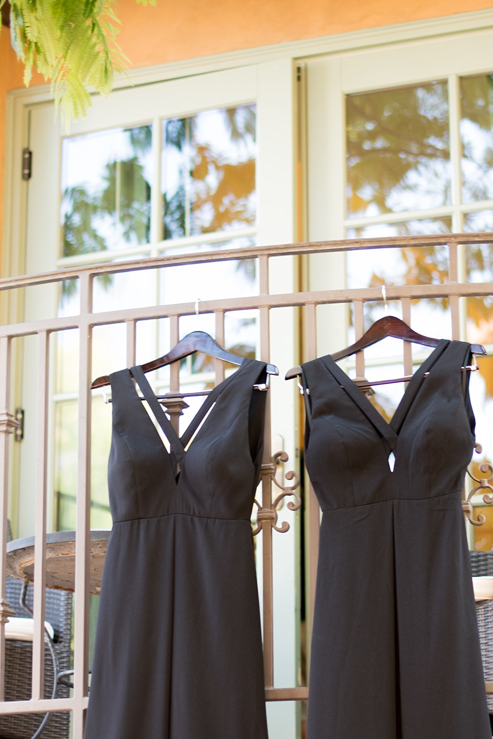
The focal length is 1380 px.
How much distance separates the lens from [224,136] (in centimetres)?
565

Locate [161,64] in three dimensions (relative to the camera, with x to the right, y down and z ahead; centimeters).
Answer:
(-35, -125, 582)

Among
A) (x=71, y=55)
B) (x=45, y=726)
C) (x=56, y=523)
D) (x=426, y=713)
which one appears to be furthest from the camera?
(x=56, y=523)

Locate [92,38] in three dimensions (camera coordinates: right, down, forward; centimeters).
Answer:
(-36, -79, 338)

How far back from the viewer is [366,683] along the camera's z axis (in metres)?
2.64

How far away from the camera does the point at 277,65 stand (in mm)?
5587

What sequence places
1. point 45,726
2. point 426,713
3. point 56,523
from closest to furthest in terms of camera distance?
point 426,713 < point 45,726 < point 56,523

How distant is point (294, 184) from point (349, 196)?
0.22 metres

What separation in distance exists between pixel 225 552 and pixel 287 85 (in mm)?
3092

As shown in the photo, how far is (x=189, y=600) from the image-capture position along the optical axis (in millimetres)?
2816

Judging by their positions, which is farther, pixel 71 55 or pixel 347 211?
pixel 347 211

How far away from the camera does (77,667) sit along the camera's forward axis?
3.05 metres

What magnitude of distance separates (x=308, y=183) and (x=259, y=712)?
3095 millimetres

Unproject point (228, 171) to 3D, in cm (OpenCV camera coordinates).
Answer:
(-7, -79, 560)

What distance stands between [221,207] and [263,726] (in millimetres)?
3131

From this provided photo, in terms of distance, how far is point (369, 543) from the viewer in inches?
108

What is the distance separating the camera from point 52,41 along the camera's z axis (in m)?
3.34

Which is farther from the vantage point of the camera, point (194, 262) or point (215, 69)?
point (215, 69)

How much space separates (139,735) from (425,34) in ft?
11.4

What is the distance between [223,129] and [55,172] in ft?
2.55

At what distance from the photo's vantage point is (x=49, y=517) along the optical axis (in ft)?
17.9

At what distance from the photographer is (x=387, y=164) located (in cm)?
538
